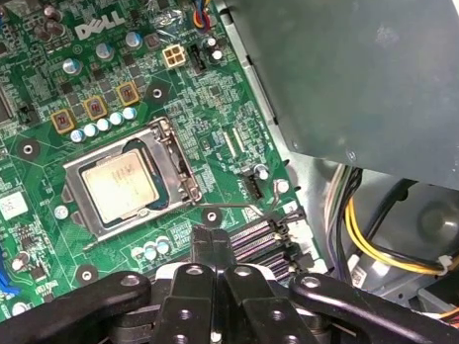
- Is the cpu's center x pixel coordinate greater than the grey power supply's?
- no
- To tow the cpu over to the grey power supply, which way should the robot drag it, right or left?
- right
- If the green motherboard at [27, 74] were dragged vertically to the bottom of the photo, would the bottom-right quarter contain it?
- no
